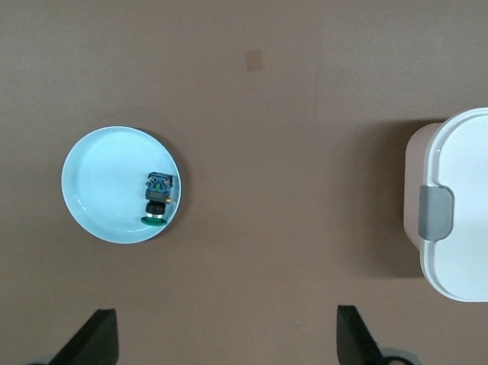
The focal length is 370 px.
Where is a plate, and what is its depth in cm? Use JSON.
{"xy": [108, 166], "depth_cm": 57.7}
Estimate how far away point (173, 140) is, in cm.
56.9
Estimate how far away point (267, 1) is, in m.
0.531
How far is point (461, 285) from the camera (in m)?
0.444
